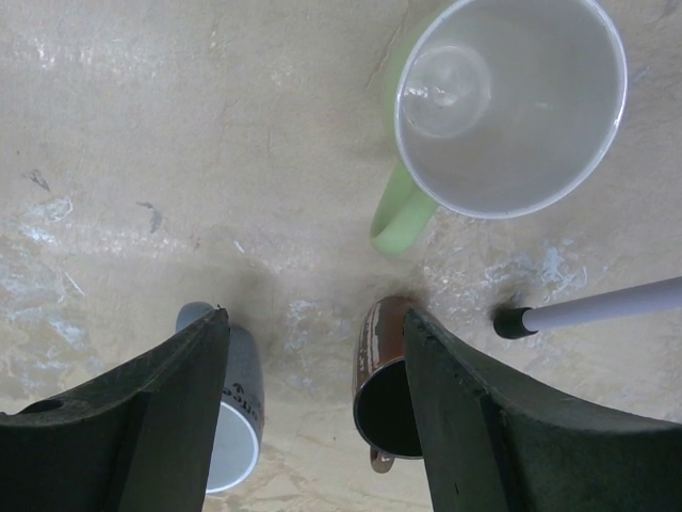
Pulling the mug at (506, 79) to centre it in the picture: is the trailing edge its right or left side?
Right.
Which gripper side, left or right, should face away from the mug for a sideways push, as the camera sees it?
Left.
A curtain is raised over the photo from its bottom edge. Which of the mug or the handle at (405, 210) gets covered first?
The handle.
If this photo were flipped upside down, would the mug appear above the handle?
No.
